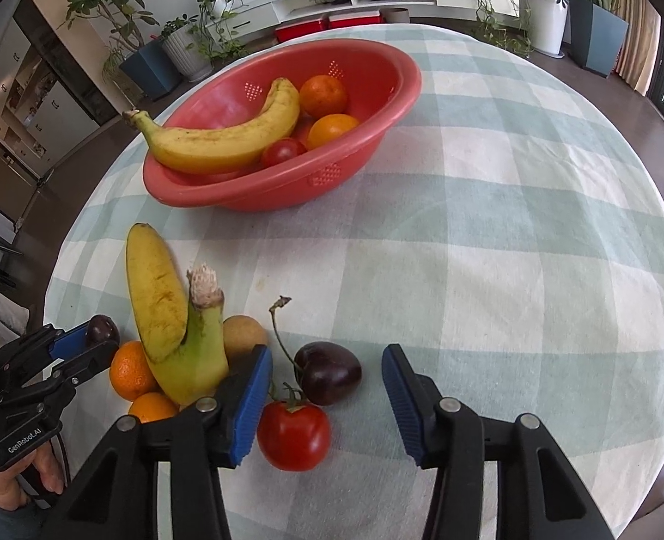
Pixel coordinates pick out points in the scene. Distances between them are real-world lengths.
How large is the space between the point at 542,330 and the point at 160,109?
251.9 centimetres

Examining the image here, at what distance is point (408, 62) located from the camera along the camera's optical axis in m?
0.14

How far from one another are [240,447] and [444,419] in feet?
0.19

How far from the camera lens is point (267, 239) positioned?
166mm

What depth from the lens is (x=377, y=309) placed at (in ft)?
0.43

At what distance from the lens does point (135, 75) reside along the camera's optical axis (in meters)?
1.54

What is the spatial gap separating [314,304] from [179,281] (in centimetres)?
9.9

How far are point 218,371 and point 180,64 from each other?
2474 millimetres

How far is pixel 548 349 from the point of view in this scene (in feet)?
0.33

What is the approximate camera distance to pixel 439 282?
0.425 ft

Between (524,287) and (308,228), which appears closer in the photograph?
(524,287)

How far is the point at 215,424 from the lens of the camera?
0.214 ft

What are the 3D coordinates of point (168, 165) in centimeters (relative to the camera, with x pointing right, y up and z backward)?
(-10.3, 6.7, -15.0)

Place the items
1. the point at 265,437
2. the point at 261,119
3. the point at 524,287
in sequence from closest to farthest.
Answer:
the point at 265,437 < the point at 524,287 < the point at 261,119

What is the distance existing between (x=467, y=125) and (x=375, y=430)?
20.5 cm

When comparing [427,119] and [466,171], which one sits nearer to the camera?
[466,171]

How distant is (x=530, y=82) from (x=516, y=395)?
0.29m

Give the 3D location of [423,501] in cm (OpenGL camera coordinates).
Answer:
(4.1, -9.9, -8.7)

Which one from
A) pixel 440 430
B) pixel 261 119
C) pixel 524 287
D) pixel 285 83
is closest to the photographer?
pixel 440 430

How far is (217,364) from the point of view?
0.09 m

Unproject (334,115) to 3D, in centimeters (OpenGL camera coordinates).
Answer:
(0.2, 9.1, -14.9)

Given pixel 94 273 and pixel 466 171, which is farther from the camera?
pixel 94 273

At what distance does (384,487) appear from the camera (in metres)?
0.09
